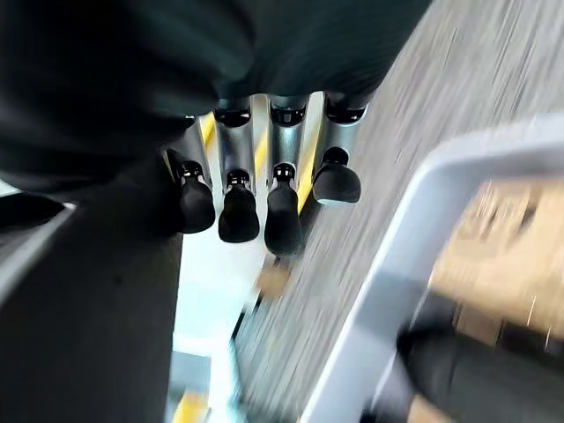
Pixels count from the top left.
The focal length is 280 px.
Which sits further from the lens, pixel (338, 243) or pixel (477, 402)?
Pixel (338, 243).
Pixel (433, 141) or pixel (541, 110): which one is farther away from the camera?
Pixel (433, 141).
How much distance lies between pixel (541, 110) and pixel (338, 243), point to point?
Approximately 68.7 centimetres.
How far off is pixel (284, 41) from whoever took this picture?
Approximately 6.7 centimetres.
